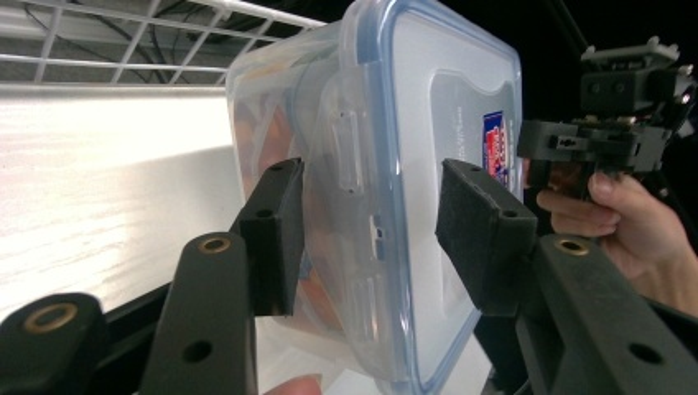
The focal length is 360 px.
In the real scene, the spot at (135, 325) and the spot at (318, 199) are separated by 2.8 inches, point to point.
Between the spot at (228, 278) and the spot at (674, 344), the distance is 2.8 inches.
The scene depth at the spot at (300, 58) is 4.9 inches.
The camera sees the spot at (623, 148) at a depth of 8.7 inches.
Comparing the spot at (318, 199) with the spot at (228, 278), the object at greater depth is the spot at (318, 199).
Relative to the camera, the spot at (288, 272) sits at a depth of 3.4 inches.
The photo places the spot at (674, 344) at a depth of 2.1 inches.
